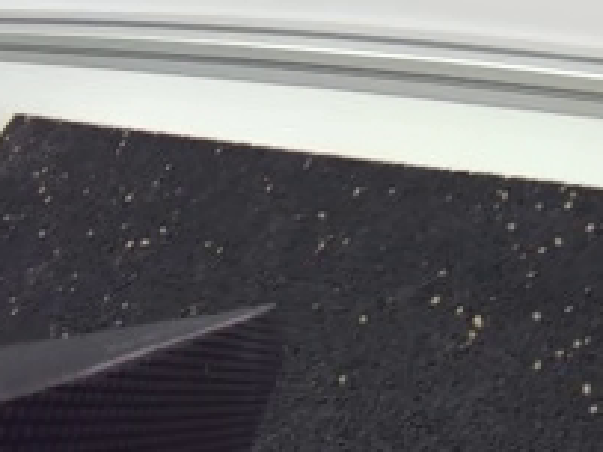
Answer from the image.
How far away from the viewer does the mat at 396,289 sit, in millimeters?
391 millimeters

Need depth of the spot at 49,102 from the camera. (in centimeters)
60 centimeters

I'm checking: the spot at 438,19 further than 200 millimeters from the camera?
yep

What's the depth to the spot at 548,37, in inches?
19 inches

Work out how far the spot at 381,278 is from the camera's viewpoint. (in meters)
0.40 meters

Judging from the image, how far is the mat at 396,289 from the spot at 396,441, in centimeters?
9 centimeters

